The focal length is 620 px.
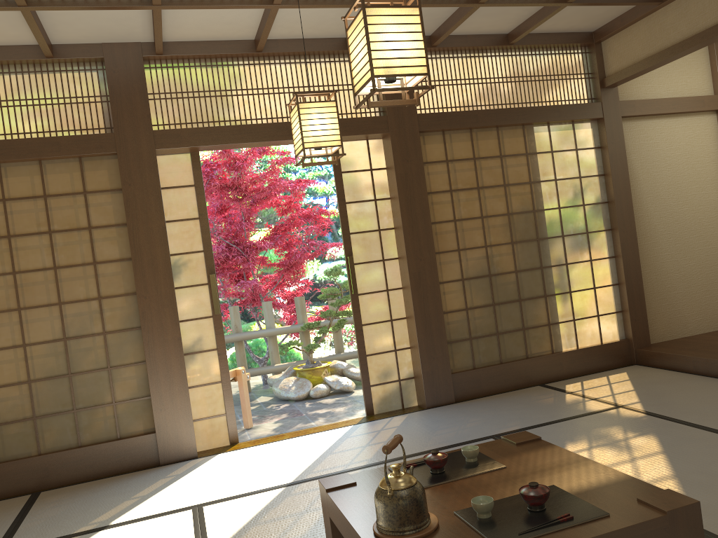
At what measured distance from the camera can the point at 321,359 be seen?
7469mm

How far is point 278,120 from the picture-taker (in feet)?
15.7

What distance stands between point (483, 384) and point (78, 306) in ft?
10.4

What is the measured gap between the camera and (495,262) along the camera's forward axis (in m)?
5.29

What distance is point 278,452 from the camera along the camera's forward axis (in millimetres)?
4290

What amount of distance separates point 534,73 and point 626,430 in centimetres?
318

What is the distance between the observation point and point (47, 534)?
3354 mm

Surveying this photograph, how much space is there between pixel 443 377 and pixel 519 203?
5.40ft

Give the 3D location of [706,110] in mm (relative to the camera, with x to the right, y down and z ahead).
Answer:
(3288, -1503, 5884)

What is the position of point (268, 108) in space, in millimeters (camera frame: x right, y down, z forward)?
(-696, -1228, 4764)

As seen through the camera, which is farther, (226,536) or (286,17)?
(286,17)

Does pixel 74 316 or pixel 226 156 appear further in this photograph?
pixel 226 156

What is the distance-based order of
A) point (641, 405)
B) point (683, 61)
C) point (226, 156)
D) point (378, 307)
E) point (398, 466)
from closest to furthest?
1. point (398, 466)
2. point (641, 405)
3. point (378, 307)
4. point (683, 61)
5. point (226, 156)

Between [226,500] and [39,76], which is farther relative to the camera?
[39,76]

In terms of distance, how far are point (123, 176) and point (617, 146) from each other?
164 inches

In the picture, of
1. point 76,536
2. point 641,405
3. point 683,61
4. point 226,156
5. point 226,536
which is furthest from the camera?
point 226,156

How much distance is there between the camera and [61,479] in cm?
423

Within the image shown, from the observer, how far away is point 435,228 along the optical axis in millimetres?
5139

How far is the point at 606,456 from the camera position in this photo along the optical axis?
11.1 feet

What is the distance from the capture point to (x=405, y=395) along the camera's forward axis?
16.9 feet

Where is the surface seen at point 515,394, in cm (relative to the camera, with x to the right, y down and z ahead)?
(127, 102, 502)

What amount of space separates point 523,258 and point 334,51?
7.66 ft

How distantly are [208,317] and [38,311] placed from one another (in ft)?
3.76
